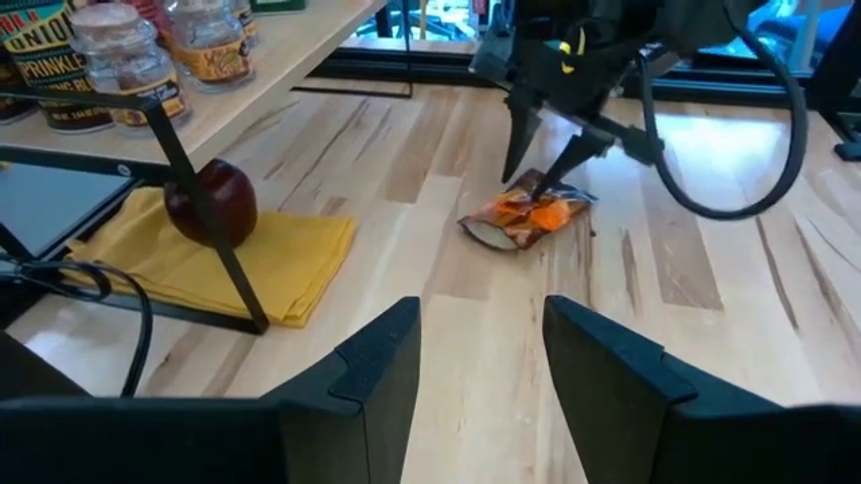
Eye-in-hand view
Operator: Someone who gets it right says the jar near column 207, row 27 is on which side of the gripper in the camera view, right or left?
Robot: left
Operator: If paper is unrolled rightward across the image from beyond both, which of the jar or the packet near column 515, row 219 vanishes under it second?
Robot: the packet
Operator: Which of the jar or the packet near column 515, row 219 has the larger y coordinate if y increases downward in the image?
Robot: the packet
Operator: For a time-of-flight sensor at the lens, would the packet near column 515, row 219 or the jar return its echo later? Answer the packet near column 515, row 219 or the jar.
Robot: the packet
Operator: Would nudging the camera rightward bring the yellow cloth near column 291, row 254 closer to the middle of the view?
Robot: no
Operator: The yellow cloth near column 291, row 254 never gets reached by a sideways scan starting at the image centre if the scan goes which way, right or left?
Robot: right
